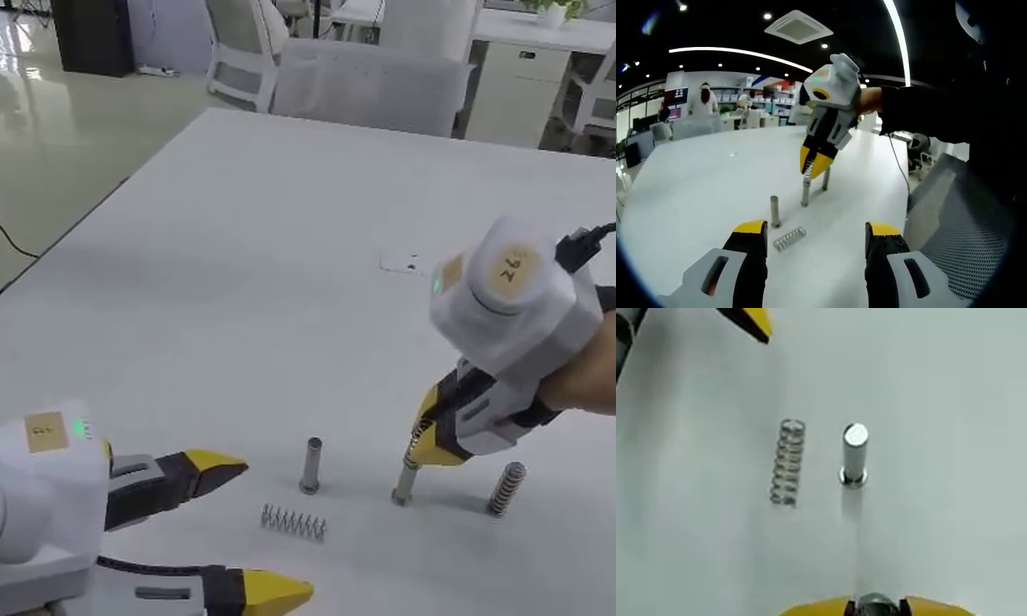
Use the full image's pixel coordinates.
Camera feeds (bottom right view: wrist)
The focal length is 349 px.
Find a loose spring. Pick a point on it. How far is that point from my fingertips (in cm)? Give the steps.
Where the fingertips would meet: pixel (874, 610), depth: about 12.5 cm
Loose spring: pixel (789, 463), depth: about 21.4 cm
Ahead = object depth - fingertip depth = 21.4 - 12.5 = 8.9 cm
Right of the fingertips: about -5.1 cm
Down from the fingertips: about -5.4 cm
Distance = sqrt(ahead^2 + right^2 + down^2) = sqrt(8.9^2 + (-5.1)^2 + (-5.4)^2) = 11.6 cm
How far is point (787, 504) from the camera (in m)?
0.20
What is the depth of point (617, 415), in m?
0.23
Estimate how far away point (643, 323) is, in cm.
26.8
